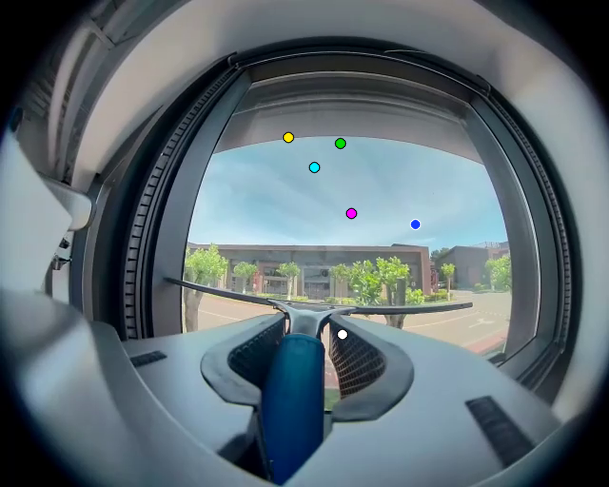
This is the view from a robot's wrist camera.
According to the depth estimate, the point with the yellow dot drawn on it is 346 mm from the camera.
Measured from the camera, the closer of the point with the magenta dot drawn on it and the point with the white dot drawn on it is the point with the white dot drawn on it.
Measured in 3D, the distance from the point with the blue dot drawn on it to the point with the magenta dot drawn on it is 161 mm.
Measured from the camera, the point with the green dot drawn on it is 330 mm away.
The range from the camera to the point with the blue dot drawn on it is 292 mm.
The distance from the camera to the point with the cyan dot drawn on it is 338 mm.
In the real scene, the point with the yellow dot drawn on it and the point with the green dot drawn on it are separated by 147 mm, point to point.
